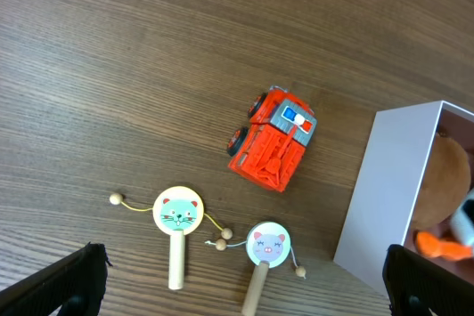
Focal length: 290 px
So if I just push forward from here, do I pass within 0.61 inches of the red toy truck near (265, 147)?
Nope
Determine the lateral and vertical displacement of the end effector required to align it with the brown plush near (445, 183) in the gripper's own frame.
Right: 8 inches and down: 3 inches
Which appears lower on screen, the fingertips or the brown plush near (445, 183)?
The fingertips
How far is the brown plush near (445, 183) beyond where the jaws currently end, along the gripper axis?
7 inches
